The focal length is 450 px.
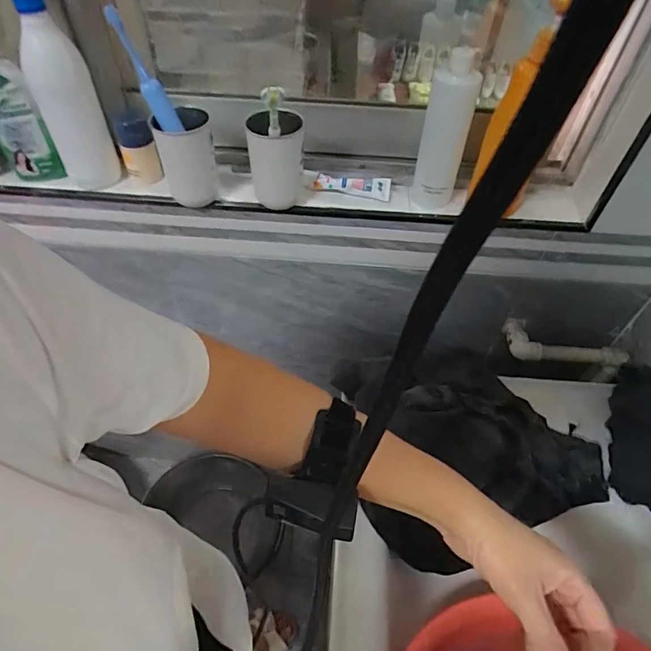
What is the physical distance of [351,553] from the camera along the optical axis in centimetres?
53.7

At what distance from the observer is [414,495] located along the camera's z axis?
0.351 meters

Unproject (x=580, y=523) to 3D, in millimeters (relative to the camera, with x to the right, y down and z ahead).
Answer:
(319, 248, 568)

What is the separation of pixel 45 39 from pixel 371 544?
731 mm

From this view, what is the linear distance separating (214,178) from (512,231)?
457 mm

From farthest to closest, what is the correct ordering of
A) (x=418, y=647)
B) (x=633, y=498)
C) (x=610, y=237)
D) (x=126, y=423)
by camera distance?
(x=610, y=237) → (x=633, y=498) → (x=418, y=647) → (x=126, y=423)

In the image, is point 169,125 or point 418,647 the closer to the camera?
point 418,647

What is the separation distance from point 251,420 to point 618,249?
650mm

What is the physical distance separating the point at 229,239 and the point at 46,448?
20.56 inches

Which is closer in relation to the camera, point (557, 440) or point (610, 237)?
point (557, 440)

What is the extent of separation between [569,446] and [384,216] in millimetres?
412

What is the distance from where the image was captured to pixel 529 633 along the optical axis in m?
0.295

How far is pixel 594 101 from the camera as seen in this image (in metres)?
0.685

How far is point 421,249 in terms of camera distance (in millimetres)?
736

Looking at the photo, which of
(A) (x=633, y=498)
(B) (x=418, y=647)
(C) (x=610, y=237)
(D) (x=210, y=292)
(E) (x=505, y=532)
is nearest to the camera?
(E) (x=505, y=532)

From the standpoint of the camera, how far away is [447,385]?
0.629 meters

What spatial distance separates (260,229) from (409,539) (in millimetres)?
494

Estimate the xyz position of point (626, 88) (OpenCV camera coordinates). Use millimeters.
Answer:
(394, -310, 593)

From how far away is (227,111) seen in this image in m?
0.774

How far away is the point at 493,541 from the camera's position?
0.325 metres

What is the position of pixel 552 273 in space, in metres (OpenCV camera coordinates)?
(0.386, -0.089, 0.771)

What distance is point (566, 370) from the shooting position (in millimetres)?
816

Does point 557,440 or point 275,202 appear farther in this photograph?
point 275,202
